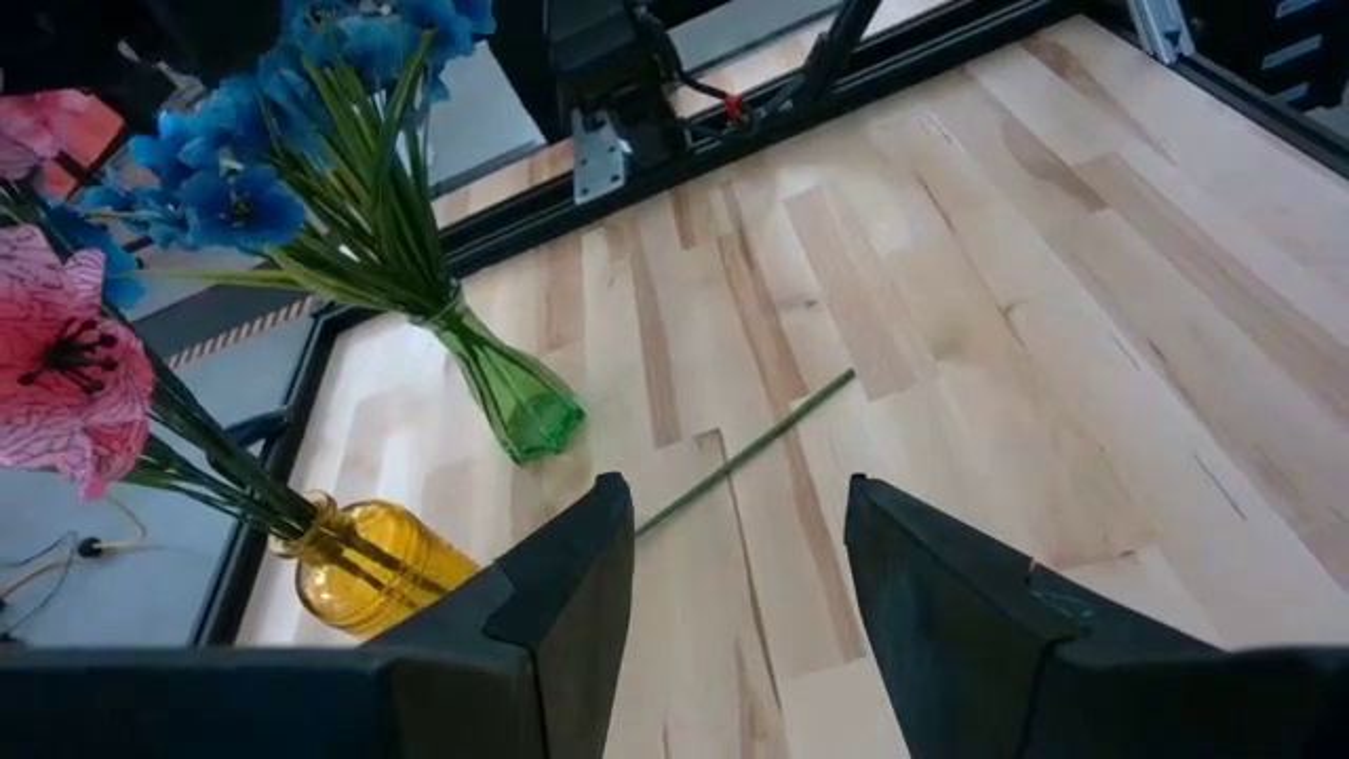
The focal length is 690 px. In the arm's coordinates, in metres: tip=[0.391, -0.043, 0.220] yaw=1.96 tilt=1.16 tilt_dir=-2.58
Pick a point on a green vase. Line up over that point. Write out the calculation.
Green vase: pixel (517, 401)
Going straight down, the gripper lands: below the picture
Offset right in the picture ≈ -0.191 m
Offset up in the picture ≈ 0.236 m
Picture right, in the arm's axes = (cos(yaw), sin(yaw)) = (cos(1.96), sin(1.96)) = (-0.379, 0.925)
Picture up, in the arm's axes = (-sin(yaw), cos(yaw)) = (-0.925, -0.379)
Move = offset right * picture right + offset up * picture up = -0.191 * (-0.379, 0.925) + 0.236 * (-0.925, -0.379) = (-0.146, -0.266) m
Goal = tip + move = (0.391, -0.043) + (-0.146, -0.266) = (0.245, -0.309) m
Distance to move = sqrt((-0.146)^2 + (-0.266)^2) = 0.303 m
Lined up before the move (within 0.02 m)? 0.303 >= 0.02, so no
